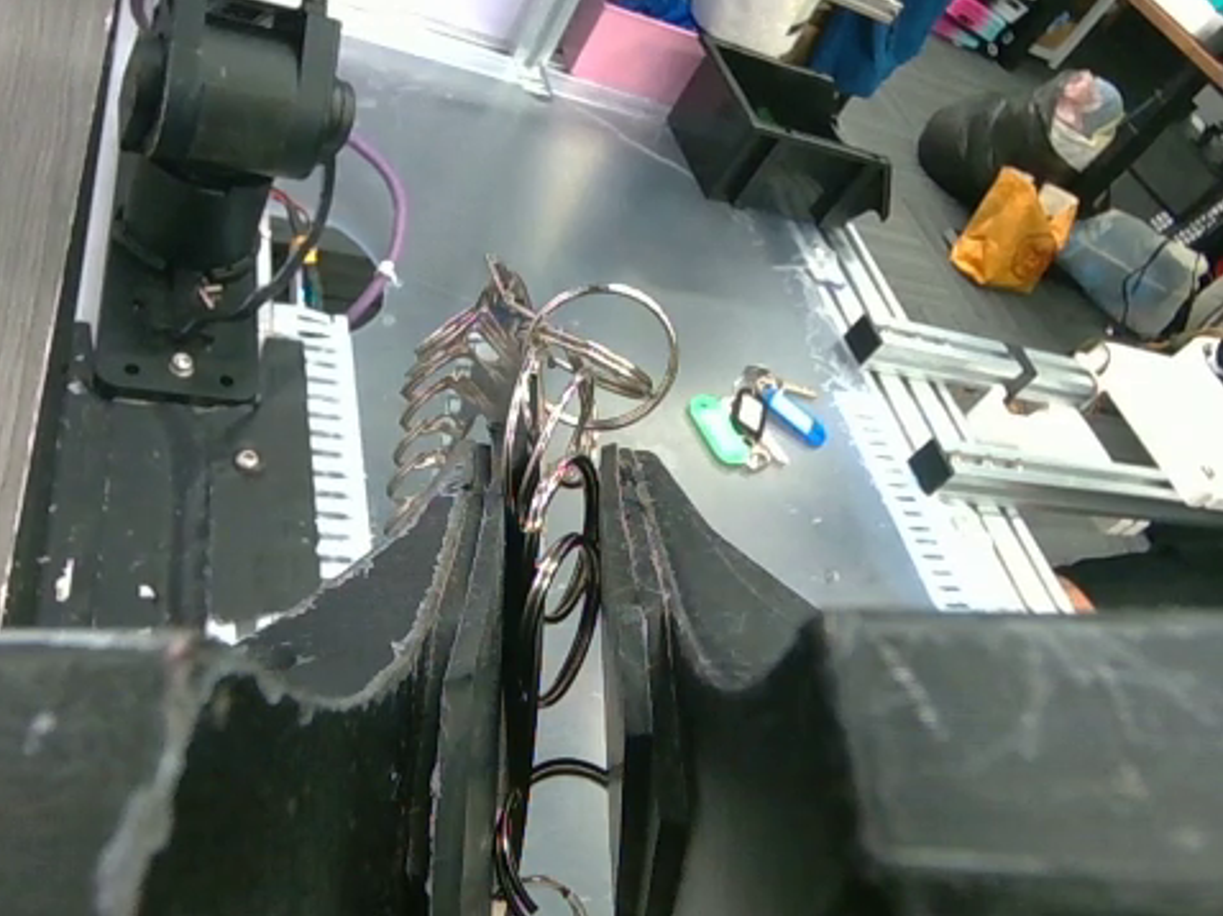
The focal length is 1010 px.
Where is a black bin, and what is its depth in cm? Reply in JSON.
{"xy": [750, 124], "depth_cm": 73.4}
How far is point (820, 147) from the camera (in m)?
0.757
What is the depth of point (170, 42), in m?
0.381
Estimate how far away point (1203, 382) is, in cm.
77.7
